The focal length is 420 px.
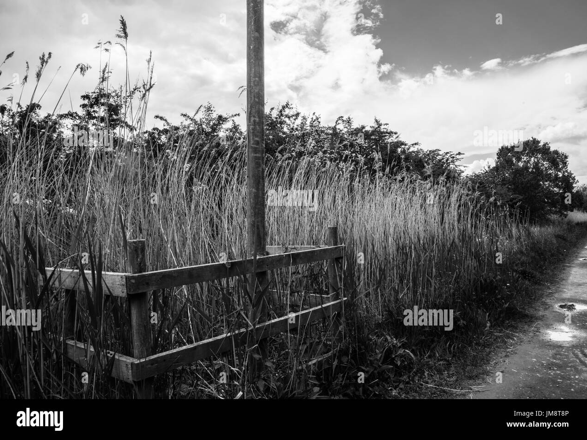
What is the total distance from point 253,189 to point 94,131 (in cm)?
103

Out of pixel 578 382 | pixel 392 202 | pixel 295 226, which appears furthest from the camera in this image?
pixel 392 202

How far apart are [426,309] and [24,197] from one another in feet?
10.8

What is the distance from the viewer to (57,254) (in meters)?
2.35

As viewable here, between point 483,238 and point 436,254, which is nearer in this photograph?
point 436,254

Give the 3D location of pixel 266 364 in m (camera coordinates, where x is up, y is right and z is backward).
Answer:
(-0.77, -0.15, -2.23)

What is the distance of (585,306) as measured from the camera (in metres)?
5.28

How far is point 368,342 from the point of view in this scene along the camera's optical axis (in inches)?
119

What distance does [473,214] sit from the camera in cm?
689

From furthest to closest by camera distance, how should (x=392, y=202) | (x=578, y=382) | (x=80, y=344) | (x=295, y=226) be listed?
1. (x=392, y=202)
2. (x=295, y=226)
3. (x=578, y=382)
4. (x=80, y=344)

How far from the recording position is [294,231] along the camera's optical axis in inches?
161

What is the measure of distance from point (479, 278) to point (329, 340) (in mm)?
2740

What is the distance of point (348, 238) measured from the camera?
424 cm

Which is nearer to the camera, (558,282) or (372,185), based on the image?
(372,185)

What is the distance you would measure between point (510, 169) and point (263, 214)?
50.1ft

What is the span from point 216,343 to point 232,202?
5.54 feet

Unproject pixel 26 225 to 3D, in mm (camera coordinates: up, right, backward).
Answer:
(-30, -1331, -2085)

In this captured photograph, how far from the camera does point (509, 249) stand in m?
7.75

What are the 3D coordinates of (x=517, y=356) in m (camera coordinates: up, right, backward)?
(-1.17, 1.93, -3.60)

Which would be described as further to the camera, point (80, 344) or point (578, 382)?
point (578, 382)

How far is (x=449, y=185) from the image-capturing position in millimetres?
6826

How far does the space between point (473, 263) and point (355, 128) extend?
6.35 meters

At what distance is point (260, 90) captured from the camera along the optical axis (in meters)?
2.62
